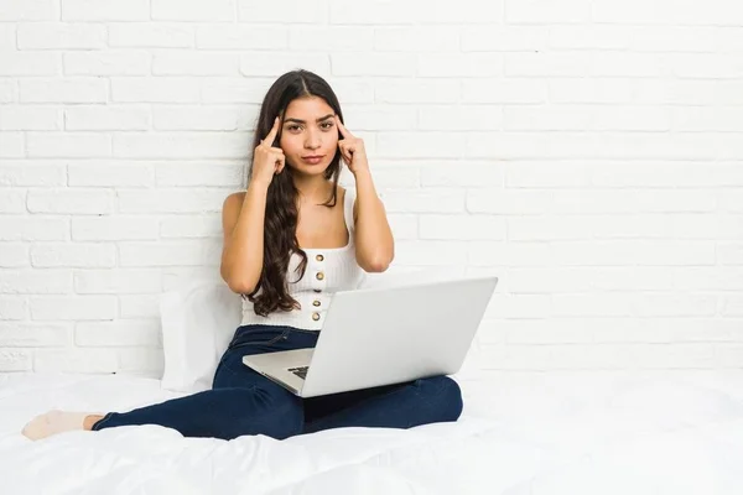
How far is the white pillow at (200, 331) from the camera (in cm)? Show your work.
Edge pixels: (199, 283), (199, 391)
Real size ≈ 26.1 cm
Size in the image = 391 − 283 = 108 px
Focal length ≈ 850 px
Depth = focal length × real size / size in the image = 850 × 26.1 / 108 = 205.4 cm
